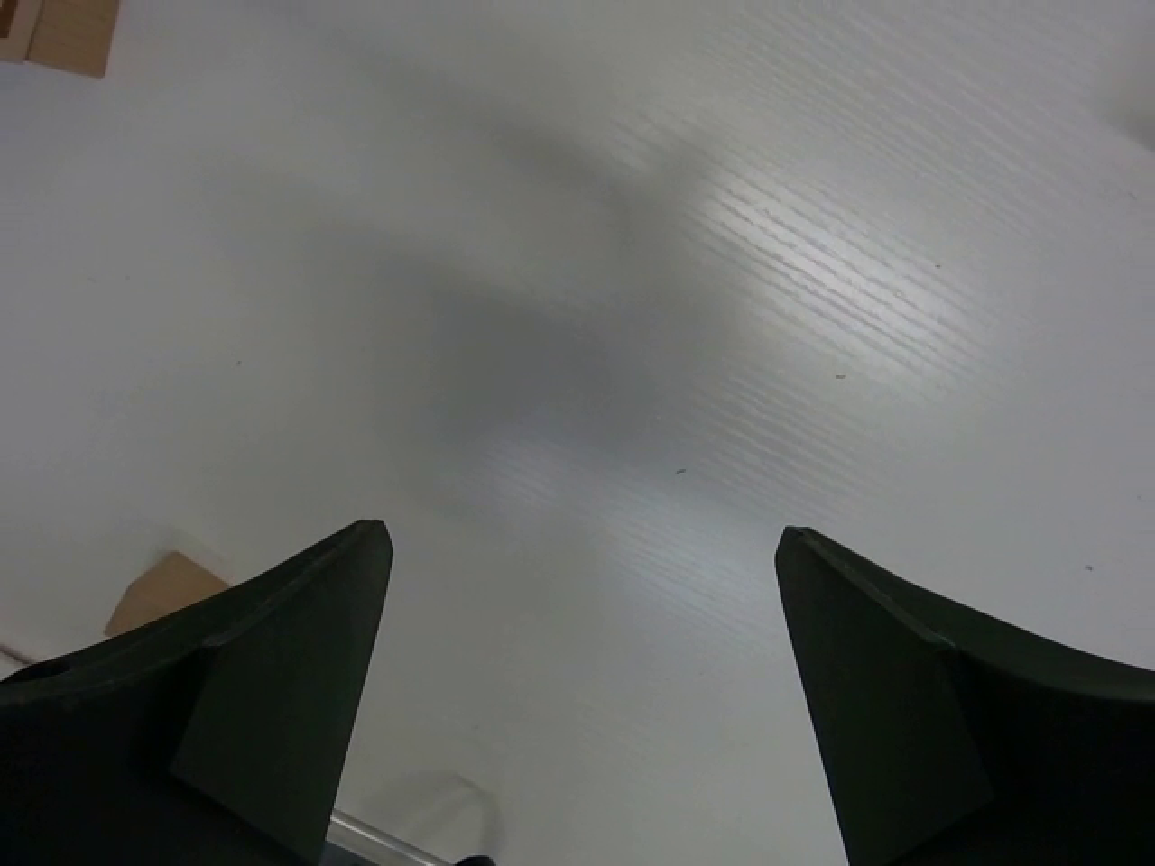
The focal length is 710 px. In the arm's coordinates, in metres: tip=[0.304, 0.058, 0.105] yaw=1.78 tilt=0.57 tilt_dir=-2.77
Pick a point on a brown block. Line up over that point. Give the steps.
Brown block: pixel (174, 585)
Spot straight below the gripper: (614, 407)
Gap right in the picture ~ -0.181 m
Gap up in the picture ~ -0.076 m
Picture right, in the arm's axes = (cos(yaw), sin(yaw)) = (cos(1.78), sin(1.78)) = (-0.208, 0.978)
Picture up, in the arm's axes = (-sin(yaw), cos(yaw)) = (-0.978, -0.208)
Move = gap right * picture right + gap up * picture up = -0.181 * (-0.208, 0.978) + (-0.076) * (-0.978, -0.208) = (0.112, -0.161) m
Target = tip + move = (0.304, 0.058) + (0.112, -0.161) = (0.416, -0.103) m
Length of the move = sqrt(0.112**2 + (-0.161)**2) = 0.196 m
Lined up before moving (within 0.02 m)? 0.196 >= 0.02, so no
